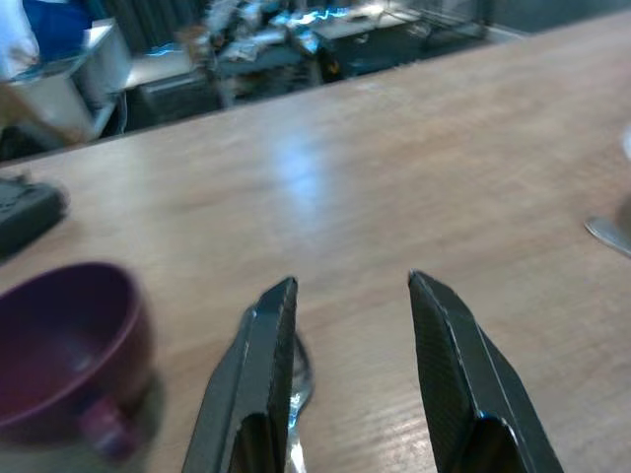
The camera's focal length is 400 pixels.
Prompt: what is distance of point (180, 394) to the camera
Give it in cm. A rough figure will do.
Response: Approximately 22 cm.

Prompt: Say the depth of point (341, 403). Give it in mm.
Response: Approximately 207 mm.

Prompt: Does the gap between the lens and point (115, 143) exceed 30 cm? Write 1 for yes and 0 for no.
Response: 1

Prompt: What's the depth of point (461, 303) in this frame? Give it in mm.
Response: Approximately 87 mm.

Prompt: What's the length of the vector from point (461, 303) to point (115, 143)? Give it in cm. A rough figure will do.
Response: Approximately 57 cm.

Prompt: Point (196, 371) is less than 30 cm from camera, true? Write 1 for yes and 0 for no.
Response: 1

